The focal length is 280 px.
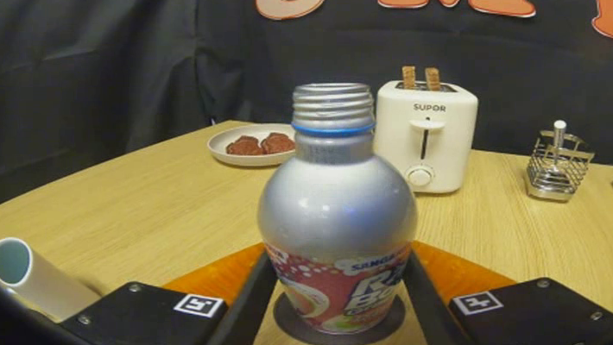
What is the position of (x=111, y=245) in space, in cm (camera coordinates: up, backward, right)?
(-10.9, -27.8, -24.1)

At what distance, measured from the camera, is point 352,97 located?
0.09m

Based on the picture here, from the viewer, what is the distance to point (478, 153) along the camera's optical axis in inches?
19.19

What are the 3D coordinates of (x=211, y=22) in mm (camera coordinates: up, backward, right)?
(572, -798, -338)

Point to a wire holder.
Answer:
[556,166]

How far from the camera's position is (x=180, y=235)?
1.028 ft

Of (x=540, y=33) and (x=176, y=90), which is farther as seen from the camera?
(x=176, y=90)

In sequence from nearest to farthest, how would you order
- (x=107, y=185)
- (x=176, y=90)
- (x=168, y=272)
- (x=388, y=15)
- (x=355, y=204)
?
(x=355, y=204)
(x=168, y=272)
(x=107, y=185)
(x=388, y=15)
(x=176, y=90)

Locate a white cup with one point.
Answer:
(29,276)

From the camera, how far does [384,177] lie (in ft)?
0.34

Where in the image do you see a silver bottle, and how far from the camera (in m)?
(337, 214), 0.094 m

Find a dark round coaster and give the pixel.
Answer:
(295, 329)

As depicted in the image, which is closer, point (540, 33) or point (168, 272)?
point (168, 272)

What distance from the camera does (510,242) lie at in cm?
24.8

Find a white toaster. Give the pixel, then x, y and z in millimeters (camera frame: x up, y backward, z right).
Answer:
(426, 135), at (52, -339, 155)

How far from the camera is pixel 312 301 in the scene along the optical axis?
12.1cm

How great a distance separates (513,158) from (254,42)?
841 mm

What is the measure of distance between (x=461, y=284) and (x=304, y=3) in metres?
0.84

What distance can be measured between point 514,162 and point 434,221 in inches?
10.99

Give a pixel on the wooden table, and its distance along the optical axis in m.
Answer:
(142, 214), 0.352 m

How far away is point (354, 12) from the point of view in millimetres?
615

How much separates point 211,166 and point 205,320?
1.580ft

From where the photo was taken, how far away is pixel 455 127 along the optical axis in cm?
32.9
